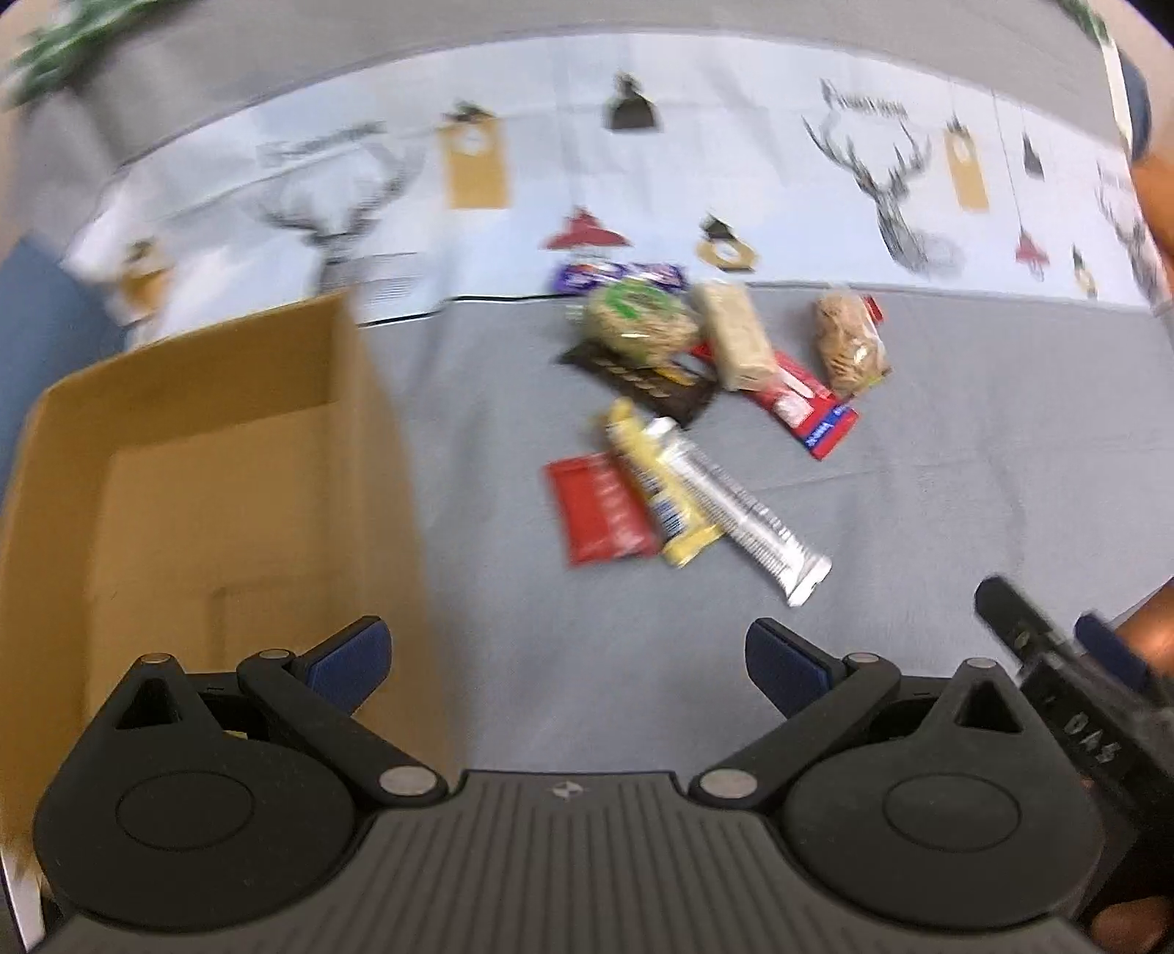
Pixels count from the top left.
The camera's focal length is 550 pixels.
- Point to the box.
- (205, 455)
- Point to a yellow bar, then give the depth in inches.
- (660, 483), 13.5 inches
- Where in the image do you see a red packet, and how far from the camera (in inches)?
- (602, 506), 14.1 inches
